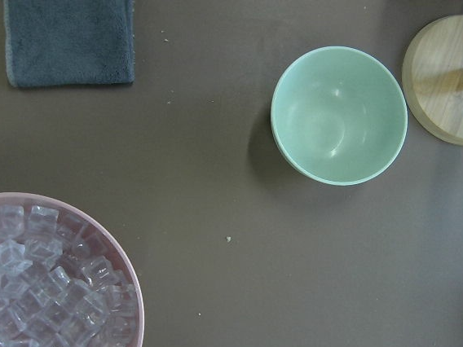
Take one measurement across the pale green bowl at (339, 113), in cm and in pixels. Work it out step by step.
True size ≈ 13.2 cm
Edges: (339, 46), (339, 184)
Size in pixels = 184 − 46 = 138 px
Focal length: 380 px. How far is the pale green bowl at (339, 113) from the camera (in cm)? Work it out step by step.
Depth = focal length × true size ÷ size in pixels = 380 × 13.2 ÷ 138 = 36.3 cm
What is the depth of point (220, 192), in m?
0.40
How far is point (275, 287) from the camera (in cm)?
39.9
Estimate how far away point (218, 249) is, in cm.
39.5
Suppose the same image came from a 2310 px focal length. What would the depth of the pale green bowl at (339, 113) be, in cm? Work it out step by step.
Depth = focal length × true size ÷ size in pixels = 2310 × 13.2 ÷ 138 = 221.0 cm
